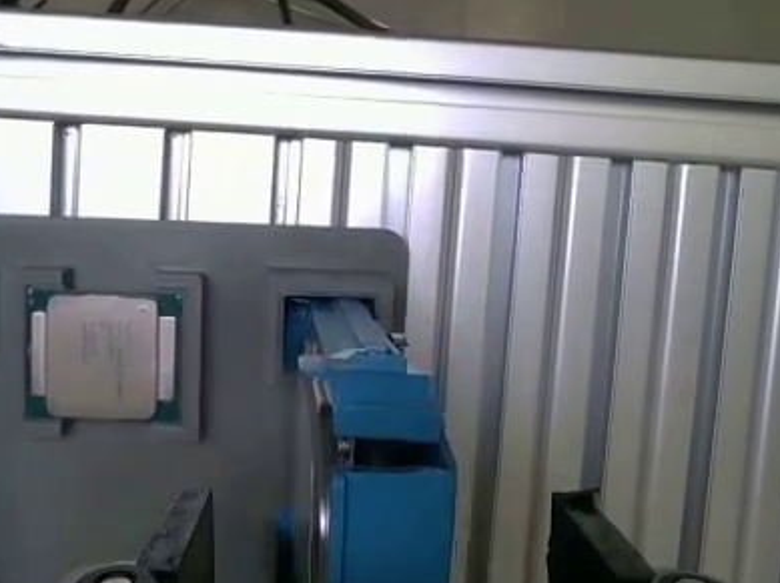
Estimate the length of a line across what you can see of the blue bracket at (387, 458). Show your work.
Real size ≈ 2.0 cm
Edge pixels: (332, 468), (448, 448)
Size in pixels = √((448 - 332)² + (468 - 448)²) = 118 px
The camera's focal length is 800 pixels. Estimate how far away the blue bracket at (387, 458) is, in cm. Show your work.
Depth = focal length · real size / size in pixels = 800 · 2.0 / 118 = 13.6 cm
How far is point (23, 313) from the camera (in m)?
0.27
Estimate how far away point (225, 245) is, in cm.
27.6
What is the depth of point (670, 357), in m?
0.29
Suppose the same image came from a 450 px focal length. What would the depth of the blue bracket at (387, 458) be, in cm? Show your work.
Depth = focal length · real size / size in pixels = 450 · 2.0 / 118 = 7.6 cm
